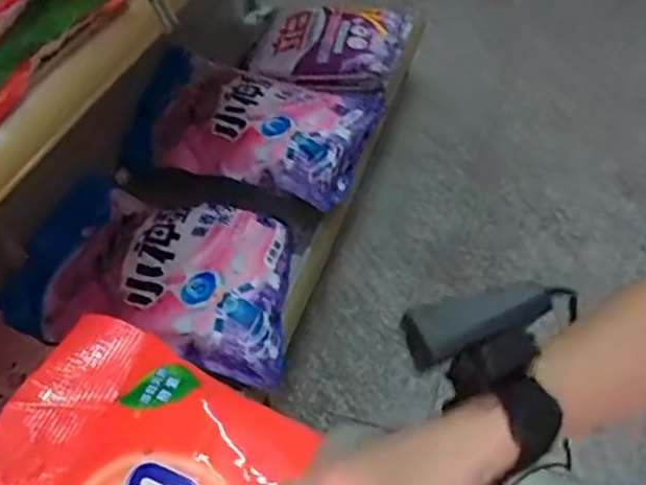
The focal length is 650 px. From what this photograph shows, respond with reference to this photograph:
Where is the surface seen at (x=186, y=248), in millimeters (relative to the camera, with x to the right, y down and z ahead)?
(-186, 8, 869)

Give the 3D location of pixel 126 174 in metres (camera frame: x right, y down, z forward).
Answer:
(-0.320, -0.111, 1.038)

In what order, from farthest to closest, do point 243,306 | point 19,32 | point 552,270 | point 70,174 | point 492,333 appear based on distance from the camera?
point 552,270 → point 70,174 → point 243,306 → point 19,32 → point 492,333

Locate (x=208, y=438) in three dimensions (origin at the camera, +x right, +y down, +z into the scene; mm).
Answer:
(-68, 116, 380)

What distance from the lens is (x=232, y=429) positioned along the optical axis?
1.292 ft

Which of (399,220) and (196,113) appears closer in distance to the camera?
(196,113)

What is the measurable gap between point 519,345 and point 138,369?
230mm

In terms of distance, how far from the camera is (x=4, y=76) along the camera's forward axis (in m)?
0.396

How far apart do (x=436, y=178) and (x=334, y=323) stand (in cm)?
48.0

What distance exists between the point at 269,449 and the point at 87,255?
1.924ft

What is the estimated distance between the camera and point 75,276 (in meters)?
0.881

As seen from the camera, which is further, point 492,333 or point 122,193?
point 122,193

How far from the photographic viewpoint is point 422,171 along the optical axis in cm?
136.2

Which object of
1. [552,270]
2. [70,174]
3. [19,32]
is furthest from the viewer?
[552,270]

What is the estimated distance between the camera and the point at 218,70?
1084mm

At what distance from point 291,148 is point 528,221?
49.7 centimetres

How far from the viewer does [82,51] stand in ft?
1.498

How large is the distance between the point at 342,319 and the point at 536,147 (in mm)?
651

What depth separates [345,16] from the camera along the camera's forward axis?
1283 mm

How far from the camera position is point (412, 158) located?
1.392 metres

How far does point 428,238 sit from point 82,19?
83.3 centimetres

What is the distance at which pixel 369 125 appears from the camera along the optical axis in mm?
1065

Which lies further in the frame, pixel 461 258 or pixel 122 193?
pixel 461 258
